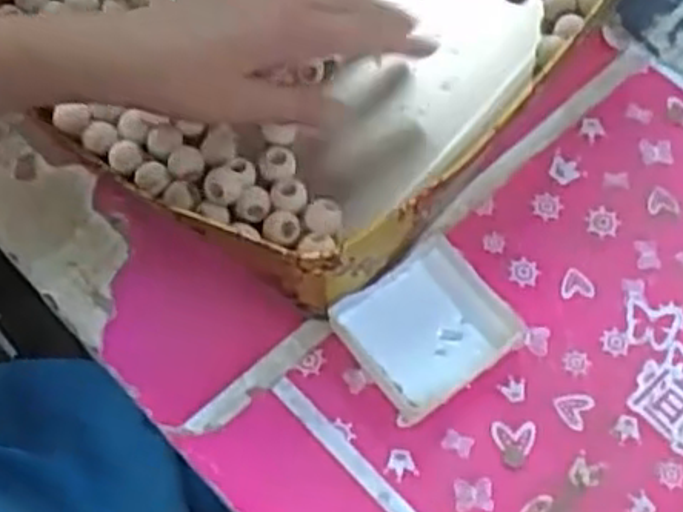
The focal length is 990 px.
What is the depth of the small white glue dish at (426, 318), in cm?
51.4
